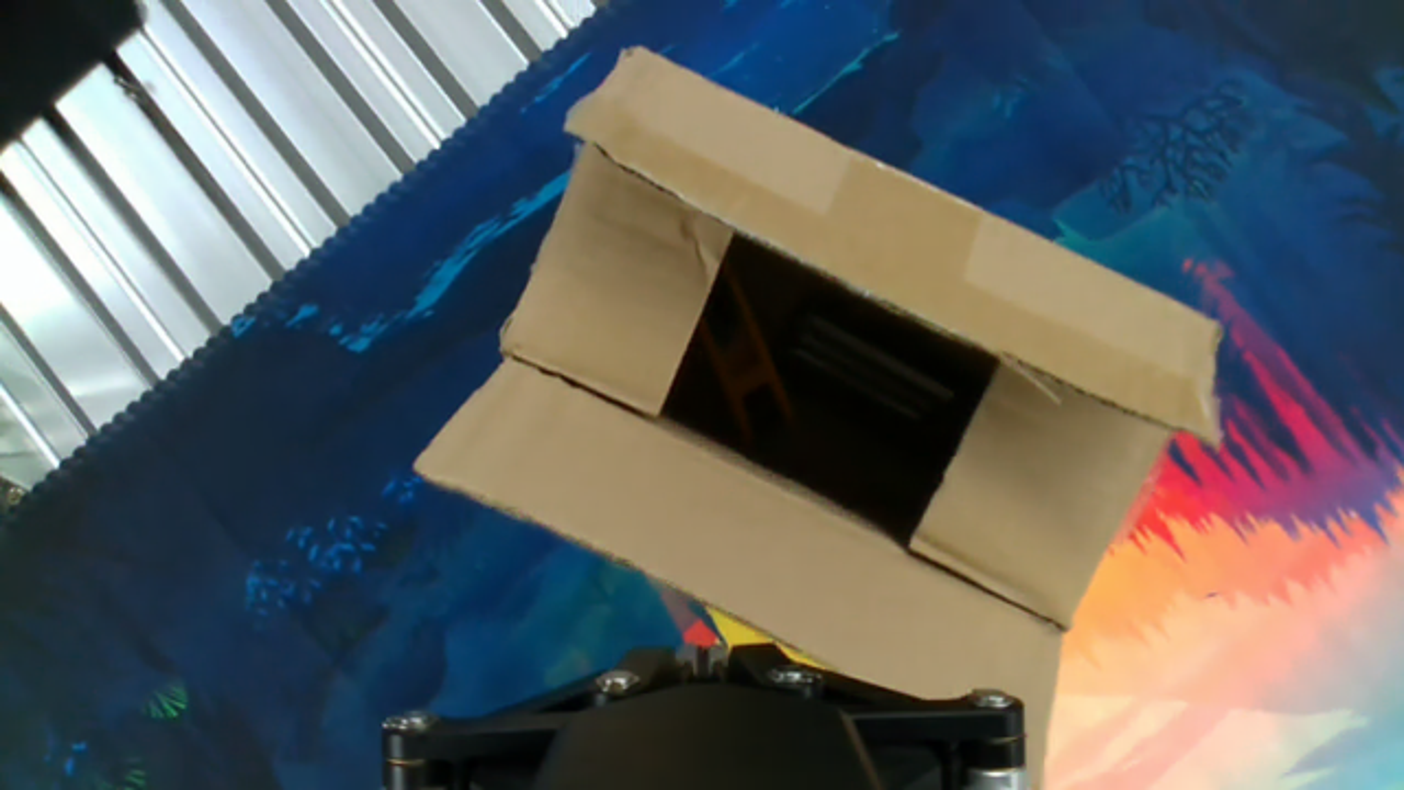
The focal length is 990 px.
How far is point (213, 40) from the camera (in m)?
0.47
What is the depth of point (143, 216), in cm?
47.3
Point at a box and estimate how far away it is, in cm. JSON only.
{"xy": [836, 402], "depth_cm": 44.2}
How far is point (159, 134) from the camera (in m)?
0.47
